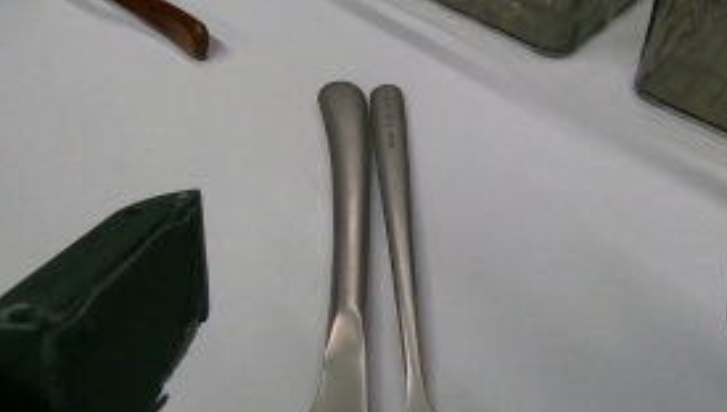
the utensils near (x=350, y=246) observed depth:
7 inches
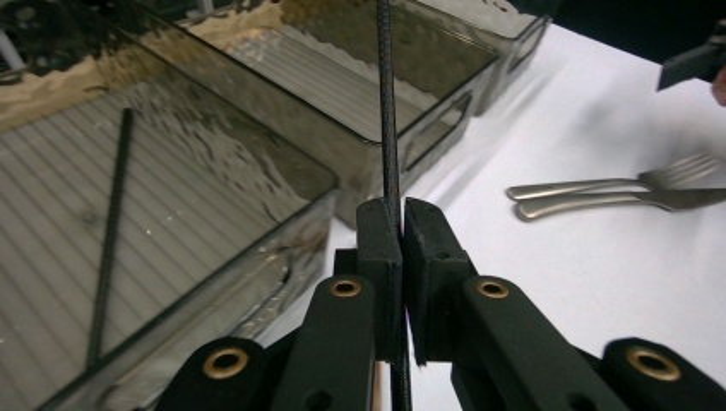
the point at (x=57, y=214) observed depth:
9 inches
